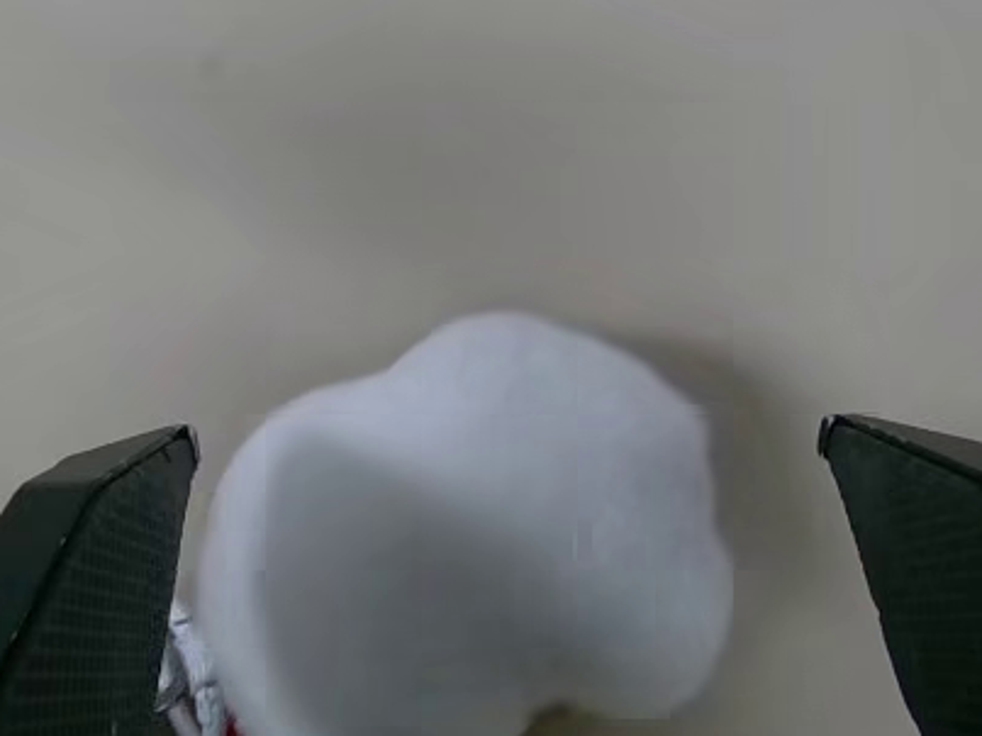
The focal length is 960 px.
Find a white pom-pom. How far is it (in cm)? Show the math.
Position in the image: (471, 559)
Opposite edges: (219, 681), (707, 448)
Apparent size = √((707 - 219)² + (681 - 448)²) = 541 px
Real size ≈ 6.3 cm
Distance from the camera = focal length × real size / apparent size = 960 × 6.3 / 541 = 11.2 cm
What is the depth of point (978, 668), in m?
0.077
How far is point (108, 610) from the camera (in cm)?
7.8
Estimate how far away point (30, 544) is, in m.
0.071
